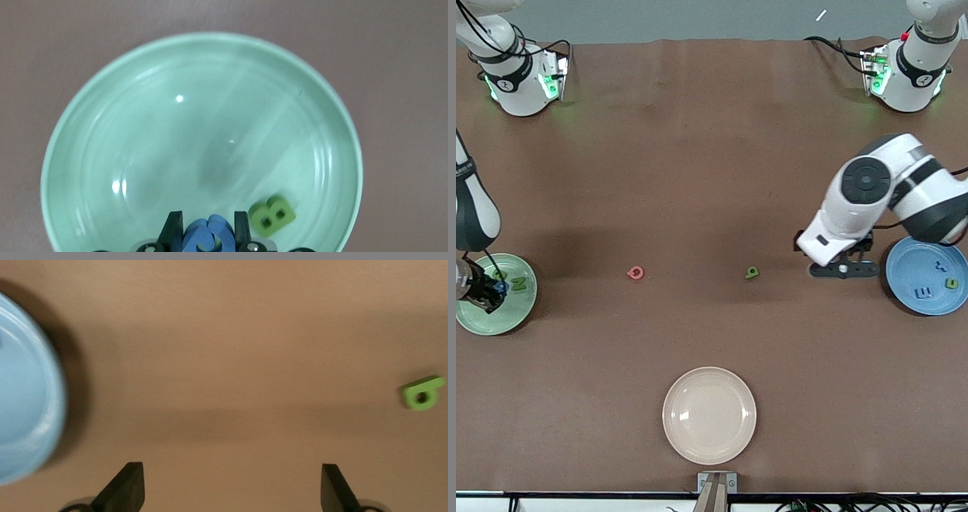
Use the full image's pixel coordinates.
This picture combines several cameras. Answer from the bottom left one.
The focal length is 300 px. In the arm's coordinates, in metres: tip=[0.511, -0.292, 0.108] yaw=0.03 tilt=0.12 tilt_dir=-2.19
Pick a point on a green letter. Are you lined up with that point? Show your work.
Green letter: pixel (423, 393)
Where the gripper would land: (249, 411)
Offset right in the picture ≈ 0.152 m
Offset up in the picture ≈ 0.018 m
Picture right, in the arm's axes = (cos(yaw), sin(yaw)) = (cos(0.03), sin(0.03)) = (1.000, 0.030)
Picture up, in the arm's axes = (-sin(yaw), cos(yaw)) = (-0.030, 1.000)
Move = offset right · picture right + offset up · picture up = 0.152 · (1.000, 0.030) + 0.018 · (-0.030, 1.000) = (0.151, 0.023) m
Target = tip + move = (0.511, -0.292) + (0.151, 0.023) = (0.662, -0.269) m
Distance to move = √(0.151² + 0.023²) = 0.153 m
Lined up (within 0.02 m)? 0.153 ≥ 0.02, so no
